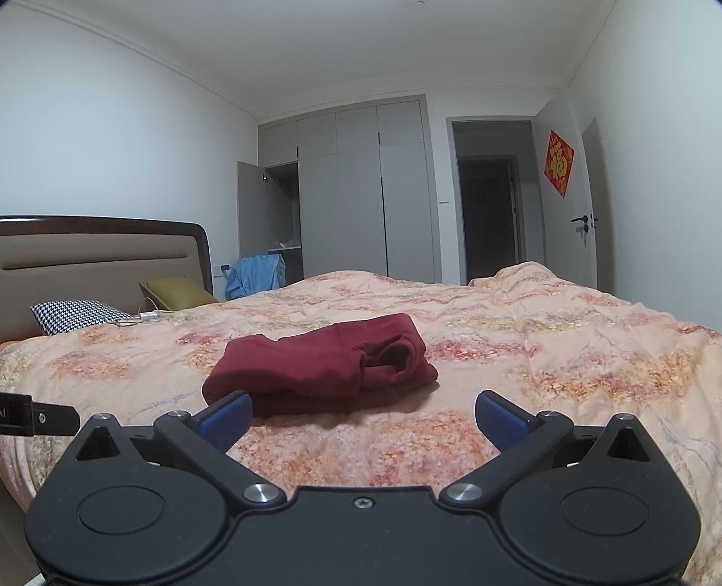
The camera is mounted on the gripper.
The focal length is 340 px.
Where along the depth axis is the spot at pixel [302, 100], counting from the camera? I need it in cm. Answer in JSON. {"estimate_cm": 324.7}
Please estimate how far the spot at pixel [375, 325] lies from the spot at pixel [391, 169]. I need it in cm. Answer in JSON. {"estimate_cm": 286.4}
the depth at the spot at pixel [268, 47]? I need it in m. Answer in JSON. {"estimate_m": 2.340}
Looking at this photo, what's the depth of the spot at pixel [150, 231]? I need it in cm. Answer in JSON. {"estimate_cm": 184.8}
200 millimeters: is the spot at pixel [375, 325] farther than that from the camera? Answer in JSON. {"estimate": true}
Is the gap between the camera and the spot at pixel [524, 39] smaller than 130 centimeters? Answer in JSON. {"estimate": false}
